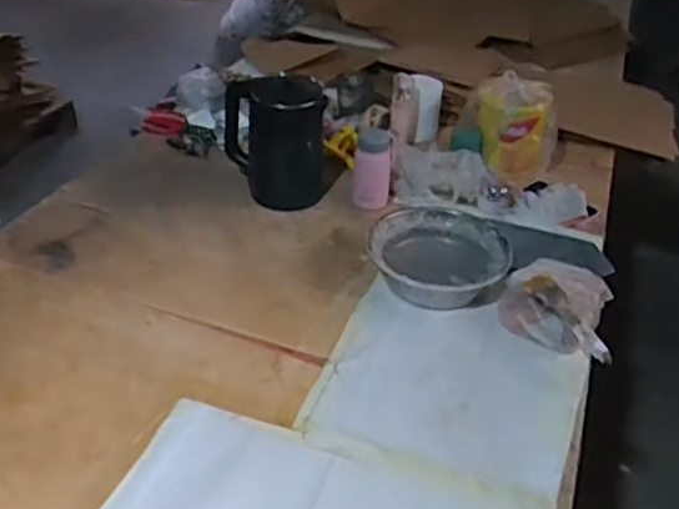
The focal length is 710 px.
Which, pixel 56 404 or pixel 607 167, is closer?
pixel 56 404

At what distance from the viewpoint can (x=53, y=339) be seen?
103.9 centimetres

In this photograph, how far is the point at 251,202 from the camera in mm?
1357

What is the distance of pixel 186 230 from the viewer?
1.289 m

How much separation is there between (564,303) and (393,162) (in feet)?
1.651

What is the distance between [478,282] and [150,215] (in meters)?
0.610

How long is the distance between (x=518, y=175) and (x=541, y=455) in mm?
722

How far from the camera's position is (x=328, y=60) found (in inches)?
73.43

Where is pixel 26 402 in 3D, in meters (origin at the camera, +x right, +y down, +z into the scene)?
(-0.413, 0.196, 0.943)

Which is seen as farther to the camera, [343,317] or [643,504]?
[643,504]

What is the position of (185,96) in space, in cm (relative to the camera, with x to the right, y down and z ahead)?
(-37.1, -38.0, 171.5)

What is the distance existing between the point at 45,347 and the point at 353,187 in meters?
0.635

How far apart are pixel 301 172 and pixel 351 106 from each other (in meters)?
0.367

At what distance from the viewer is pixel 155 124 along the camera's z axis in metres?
1.654

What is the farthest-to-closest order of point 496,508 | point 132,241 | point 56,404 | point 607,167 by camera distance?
point 607,167
point 132,241
point 56,404
point 496,508

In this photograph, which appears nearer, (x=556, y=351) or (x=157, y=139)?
(x=556, y=351)

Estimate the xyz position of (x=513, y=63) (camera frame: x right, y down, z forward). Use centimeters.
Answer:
(50.7, -55.8, 208.0)

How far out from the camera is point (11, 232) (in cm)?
126.7

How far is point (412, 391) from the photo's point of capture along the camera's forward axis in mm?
999

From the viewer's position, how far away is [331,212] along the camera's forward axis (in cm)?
140.0

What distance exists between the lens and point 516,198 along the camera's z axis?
55.22 inches

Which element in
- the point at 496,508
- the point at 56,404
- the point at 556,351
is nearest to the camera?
the point at 496,508

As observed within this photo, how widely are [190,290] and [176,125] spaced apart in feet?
2.051
